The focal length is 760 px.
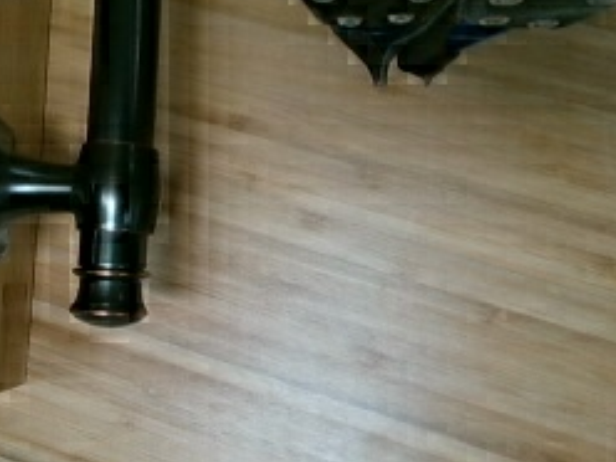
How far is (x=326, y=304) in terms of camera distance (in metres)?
0.295

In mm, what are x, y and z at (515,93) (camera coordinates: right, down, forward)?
(77, -52, 294)

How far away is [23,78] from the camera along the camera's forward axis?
0.937ft

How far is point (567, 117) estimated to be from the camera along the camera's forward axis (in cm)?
29.2

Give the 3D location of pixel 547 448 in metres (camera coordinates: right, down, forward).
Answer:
(0.086, 0.078, 0.287)

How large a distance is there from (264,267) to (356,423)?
0.068 metres

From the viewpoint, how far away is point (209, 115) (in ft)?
0.992

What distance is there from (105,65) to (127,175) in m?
0.036

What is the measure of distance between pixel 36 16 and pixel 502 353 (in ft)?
0.723

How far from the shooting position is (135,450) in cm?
29.7

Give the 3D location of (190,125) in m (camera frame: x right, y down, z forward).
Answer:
(-0.047, -0.042, 0.302)

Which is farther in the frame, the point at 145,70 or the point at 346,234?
the point at 346,234

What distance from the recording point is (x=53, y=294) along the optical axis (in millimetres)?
302

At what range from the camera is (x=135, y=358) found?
29.9 centimetres

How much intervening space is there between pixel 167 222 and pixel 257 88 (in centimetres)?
6.4

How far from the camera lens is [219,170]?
0.301 meters

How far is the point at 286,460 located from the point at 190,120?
13.7cm

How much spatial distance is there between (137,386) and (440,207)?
0.136m

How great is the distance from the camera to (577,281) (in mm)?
289

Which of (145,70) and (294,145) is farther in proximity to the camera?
(294,145)
